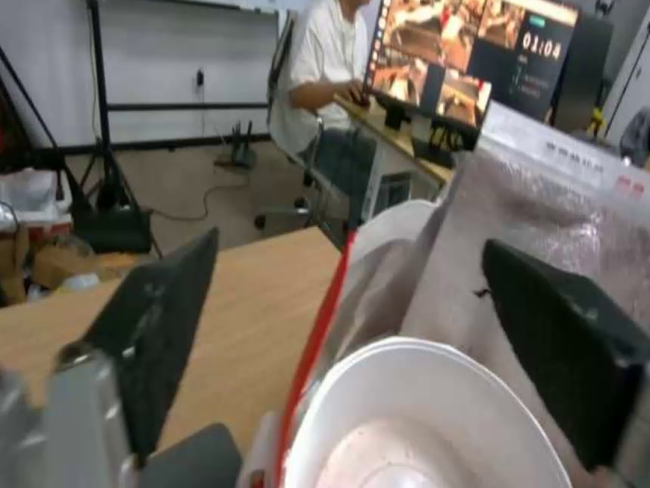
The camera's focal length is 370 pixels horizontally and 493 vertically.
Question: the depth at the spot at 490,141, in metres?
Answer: 0.342

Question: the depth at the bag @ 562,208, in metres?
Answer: 0.343

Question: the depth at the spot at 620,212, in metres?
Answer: 0.323

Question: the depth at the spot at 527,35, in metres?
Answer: 1.184

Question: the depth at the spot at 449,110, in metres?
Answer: 1.264

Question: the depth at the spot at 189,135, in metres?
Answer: 2.831

